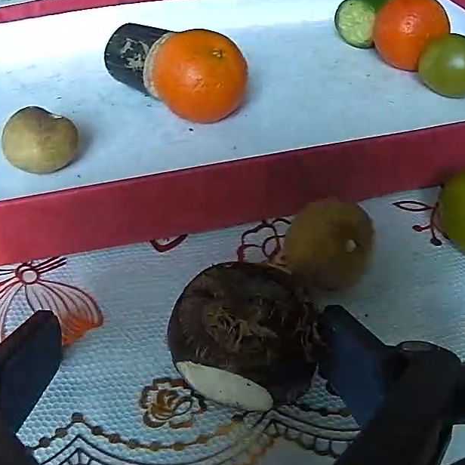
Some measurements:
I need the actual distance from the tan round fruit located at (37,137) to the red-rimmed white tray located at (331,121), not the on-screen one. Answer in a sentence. Measured point to point, the tan round fruit located at (37,137) and the red-rimmed white tray located at (331,121) are 133 mm apart.
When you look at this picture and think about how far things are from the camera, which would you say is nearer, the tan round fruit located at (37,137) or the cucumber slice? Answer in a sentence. Comparing how far the tan round fruit located at (37,137) and the cucumber slice are from the camera, the nearer is the tan round fruit.
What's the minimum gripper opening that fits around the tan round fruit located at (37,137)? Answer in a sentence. To fit around the tan round fruit located at (37,137), the fingers should spread 32 mm.
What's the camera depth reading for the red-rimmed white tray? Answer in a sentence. The depth at the red-rimmed white tray is 258 mm.
